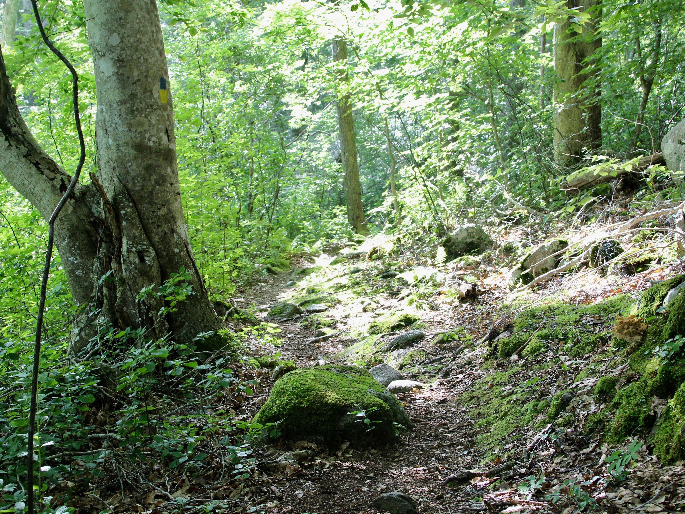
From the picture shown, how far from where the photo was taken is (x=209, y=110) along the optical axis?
9591 mm

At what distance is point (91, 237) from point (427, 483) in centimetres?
342

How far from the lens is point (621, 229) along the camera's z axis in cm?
517

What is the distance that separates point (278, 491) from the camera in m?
2.82

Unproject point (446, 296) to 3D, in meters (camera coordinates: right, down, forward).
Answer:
(1.55, 0.59, 6.89)

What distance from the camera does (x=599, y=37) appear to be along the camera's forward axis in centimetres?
729

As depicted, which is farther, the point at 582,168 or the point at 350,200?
the point at 350,200

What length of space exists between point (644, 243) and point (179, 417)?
467cm

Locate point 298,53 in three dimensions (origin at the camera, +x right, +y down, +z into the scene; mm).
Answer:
(-1203, -5549, 12739)

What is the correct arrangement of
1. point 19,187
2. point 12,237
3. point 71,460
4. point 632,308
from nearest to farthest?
point 71,460 < point 632,308 < point 19,187 < point 12,237

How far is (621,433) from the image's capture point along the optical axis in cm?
249

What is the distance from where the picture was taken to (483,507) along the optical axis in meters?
2.45

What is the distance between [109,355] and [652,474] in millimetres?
3734

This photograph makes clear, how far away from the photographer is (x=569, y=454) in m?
2.61

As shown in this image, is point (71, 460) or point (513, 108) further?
point (513, 108)

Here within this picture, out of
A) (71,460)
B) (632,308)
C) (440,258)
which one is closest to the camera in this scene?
(71,460)

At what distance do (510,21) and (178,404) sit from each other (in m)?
4.60

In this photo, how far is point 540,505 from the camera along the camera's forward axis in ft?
7.45

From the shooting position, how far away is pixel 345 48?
13.9 metres

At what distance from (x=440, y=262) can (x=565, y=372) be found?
4990 mm

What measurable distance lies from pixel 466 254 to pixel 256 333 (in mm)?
4678

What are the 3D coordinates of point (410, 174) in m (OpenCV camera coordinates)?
(1.57, -1.88, 10.61)

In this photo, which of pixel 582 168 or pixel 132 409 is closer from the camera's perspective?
pixel 132 409
